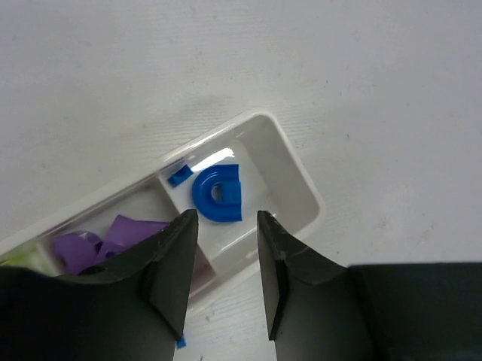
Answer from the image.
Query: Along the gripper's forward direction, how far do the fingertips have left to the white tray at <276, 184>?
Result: approx. 0.077 m
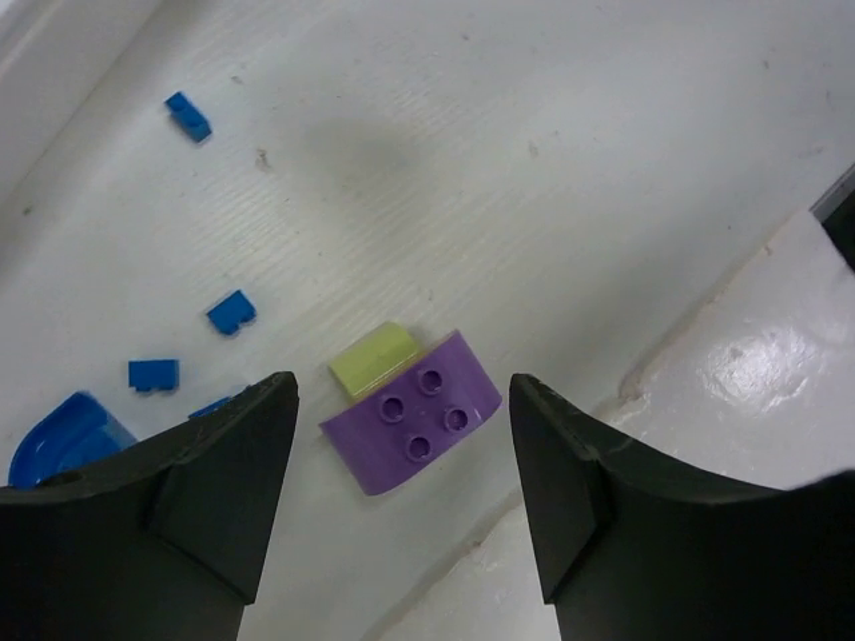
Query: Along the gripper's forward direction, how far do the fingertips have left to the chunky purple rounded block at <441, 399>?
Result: approx. 0.014 m
